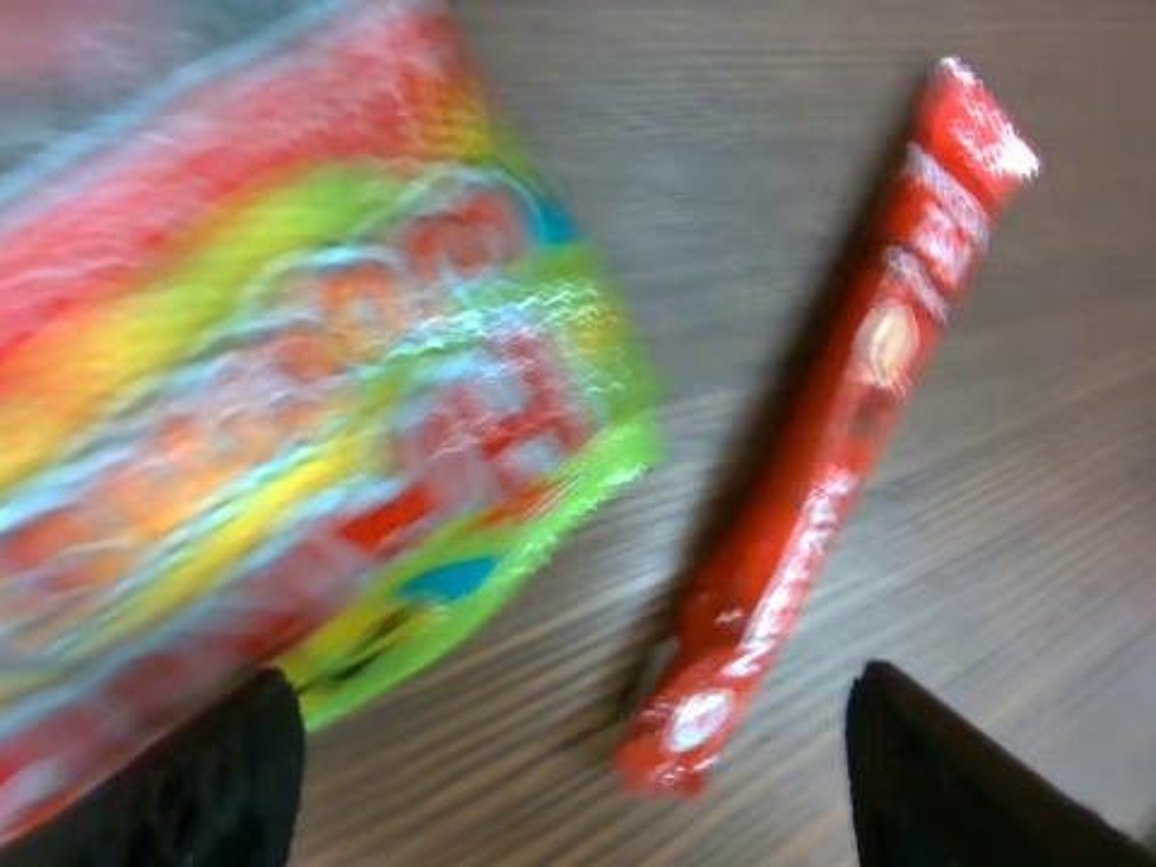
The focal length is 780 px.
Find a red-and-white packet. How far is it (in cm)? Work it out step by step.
Location: (971, 160)
Edge pixels: (664, 793), (994, 102)
Span in the image = √((994 - 664)² + (793 - 102)²) = 766 px
Real span ≈ 15.5 cm
Distance from the camera = focal length × real span / span in the image = 780 × 15.5 / 766 = 15.8 cm
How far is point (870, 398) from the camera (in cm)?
15.0
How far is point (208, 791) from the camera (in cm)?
7.1
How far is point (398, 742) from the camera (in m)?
0.130
